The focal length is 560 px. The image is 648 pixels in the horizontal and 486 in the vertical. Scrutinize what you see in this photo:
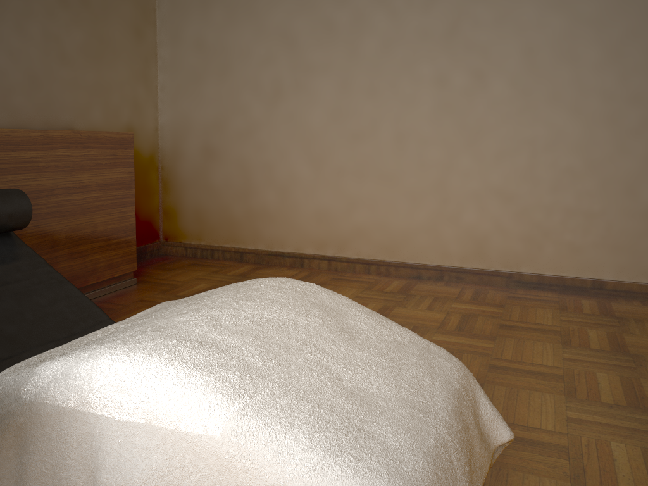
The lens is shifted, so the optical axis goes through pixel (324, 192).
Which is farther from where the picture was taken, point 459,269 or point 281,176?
point 281,176

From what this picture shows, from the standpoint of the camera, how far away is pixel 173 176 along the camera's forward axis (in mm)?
4106

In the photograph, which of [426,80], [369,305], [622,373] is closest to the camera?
[622,373]

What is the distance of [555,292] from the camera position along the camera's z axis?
10.5ft

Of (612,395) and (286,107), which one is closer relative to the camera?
(612,395)

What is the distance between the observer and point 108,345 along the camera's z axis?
3.16ft

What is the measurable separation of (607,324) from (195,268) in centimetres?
245

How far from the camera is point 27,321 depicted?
1.46 m

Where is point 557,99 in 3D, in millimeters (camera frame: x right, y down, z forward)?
(1298, -518, 3111)

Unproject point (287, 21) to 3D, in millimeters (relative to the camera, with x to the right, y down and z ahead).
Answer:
(-239, -1122, 3669)

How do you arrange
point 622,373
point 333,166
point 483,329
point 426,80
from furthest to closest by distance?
point 333,166
point 426,80
point 483,329
point 622,373

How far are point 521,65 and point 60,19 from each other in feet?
8.77

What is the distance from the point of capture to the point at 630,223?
9.93 ft

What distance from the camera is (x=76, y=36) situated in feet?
11.1

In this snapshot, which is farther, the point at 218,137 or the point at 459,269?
the point at 218,137

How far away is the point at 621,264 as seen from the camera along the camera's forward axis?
3059mm

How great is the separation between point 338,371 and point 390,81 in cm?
267

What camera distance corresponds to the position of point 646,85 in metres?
2.95

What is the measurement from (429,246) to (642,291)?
1.17 metres

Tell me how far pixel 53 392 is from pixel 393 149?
2.76m

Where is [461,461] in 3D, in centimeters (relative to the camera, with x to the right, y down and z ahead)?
(24, 47, 97)

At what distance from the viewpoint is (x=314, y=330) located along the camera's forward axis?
3.69ft

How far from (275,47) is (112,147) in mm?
1275
